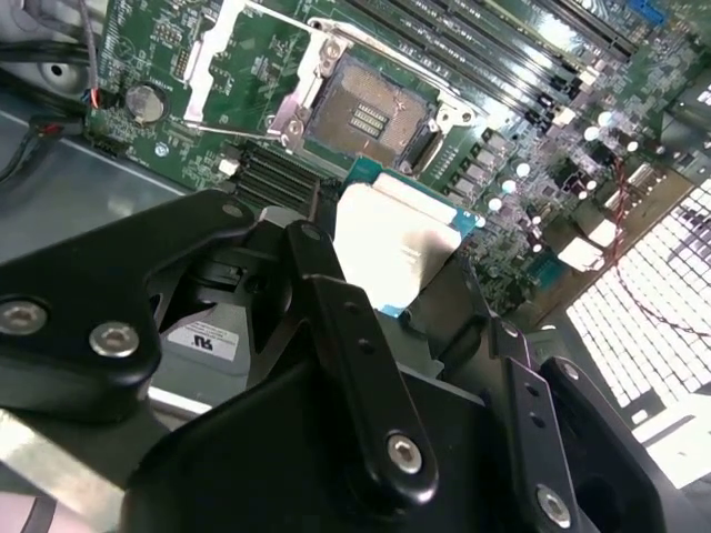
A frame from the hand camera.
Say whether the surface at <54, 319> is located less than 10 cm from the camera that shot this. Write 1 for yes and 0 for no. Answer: 1
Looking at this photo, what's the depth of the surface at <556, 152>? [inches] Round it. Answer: approx. 10 in
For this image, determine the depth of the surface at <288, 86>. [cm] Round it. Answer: approx. 24 cm
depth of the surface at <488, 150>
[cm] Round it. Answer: approx. 25 cm
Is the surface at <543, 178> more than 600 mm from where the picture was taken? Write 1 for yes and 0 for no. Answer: 0
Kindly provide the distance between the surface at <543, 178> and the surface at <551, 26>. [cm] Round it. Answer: approx. 8 cm
